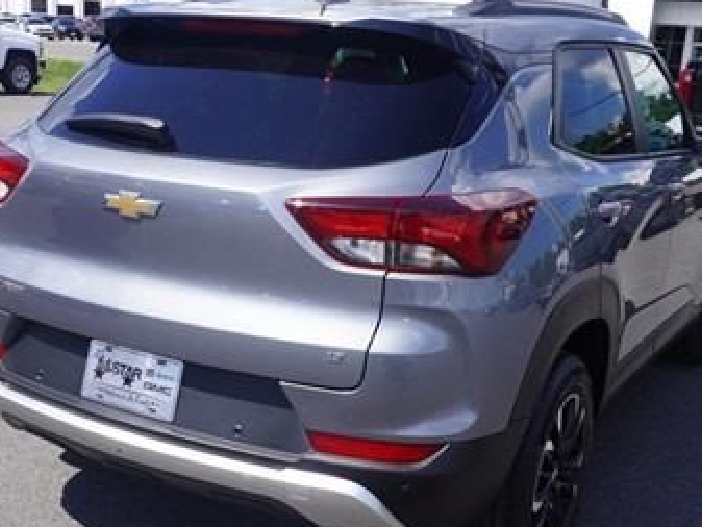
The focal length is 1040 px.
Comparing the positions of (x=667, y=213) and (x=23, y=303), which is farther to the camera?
(x=667, y=213)

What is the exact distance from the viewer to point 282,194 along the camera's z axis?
2785 mm

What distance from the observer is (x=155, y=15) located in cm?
330

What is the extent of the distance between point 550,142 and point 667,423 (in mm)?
2273

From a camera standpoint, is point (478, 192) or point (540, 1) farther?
point (540, 1)

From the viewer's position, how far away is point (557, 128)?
3459 mm

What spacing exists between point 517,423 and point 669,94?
2.64 m

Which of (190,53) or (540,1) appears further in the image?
(540,1)

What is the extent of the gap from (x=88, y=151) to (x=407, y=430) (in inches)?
51.2

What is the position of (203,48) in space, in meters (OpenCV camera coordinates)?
(-0.45, -0.66, 3.21)

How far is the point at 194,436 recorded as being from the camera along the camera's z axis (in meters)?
2.87

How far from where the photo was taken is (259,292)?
2.81m

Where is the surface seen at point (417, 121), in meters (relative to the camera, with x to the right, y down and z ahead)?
(0.18, -0.39, 2.91)

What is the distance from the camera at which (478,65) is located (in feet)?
10.1

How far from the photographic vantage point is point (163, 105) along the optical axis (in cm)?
316

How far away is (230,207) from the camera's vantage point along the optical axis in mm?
2829

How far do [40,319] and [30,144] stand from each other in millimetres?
585

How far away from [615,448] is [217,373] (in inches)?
98.3

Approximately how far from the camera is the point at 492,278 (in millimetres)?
2828

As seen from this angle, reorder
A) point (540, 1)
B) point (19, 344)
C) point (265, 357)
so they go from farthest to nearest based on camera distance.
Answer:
1. point (540, 1)
2. point (19, 344)
3. point (265, 357)

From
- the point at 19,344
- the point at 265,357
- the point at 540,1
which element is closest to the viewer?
the point at 265,357

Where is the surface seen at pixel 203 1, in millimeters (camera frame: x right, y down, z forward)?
(-500, -883, 3544)

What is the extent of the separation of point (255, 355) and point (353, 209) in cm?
47
